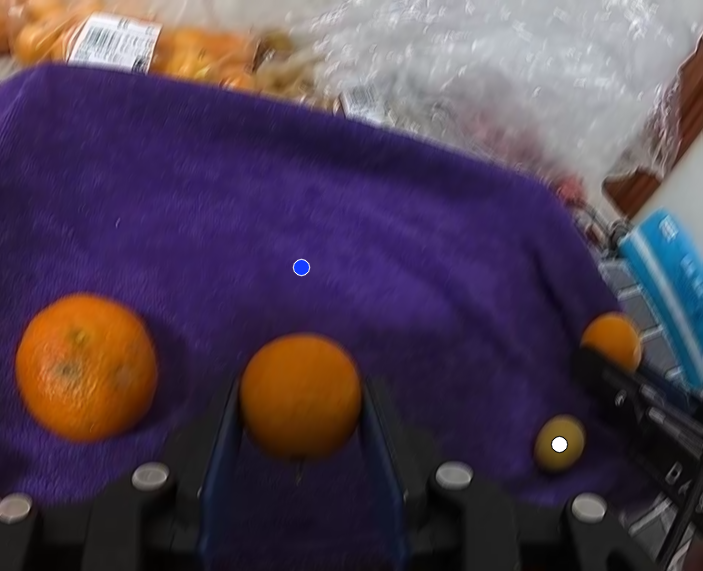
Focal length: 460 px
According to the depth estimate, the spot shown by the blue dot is 0.20 metres from the camera.
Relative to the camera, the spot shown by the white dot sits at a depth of 0.18 metres.
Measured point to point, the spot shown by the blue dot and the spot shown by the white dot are 0.14 metres apart.
